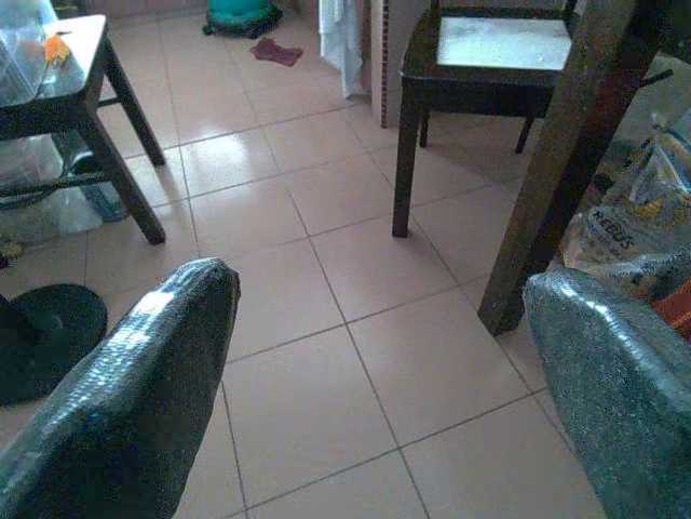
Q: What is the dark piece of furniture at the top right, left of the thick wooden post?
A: A wooden chair
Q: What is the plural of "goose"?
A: The plural of "goose" is "geese".
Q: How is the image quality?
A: Grainy and a bit soft
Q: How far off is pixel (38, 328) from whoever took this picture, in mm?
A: I'd estimate 926 millimeters.
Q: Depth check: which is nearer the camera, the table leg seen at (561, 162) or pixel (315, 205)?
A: Going with the table leg seen at (561, 162).
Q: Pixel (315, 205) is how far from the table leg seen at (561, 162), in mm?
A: Straight line: 702 millimeters.
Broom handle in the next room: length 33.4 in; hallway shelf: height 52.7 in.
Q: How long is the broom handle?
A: The broom handle is 33.4 in long.
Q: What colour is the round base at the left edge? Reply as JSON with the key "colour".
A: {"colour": "black"}
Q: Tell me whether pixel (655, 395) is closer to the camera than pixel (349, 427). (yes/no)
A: yes
